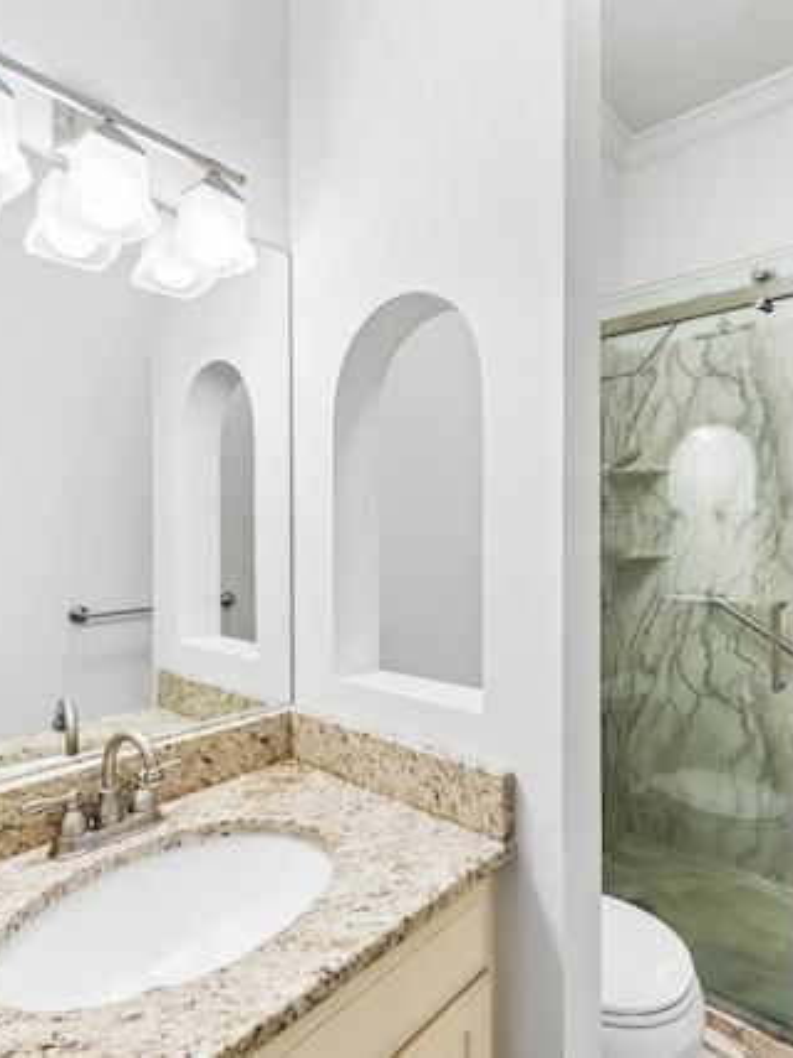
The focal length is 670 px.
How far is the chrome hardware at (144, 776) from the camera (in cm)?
105.1
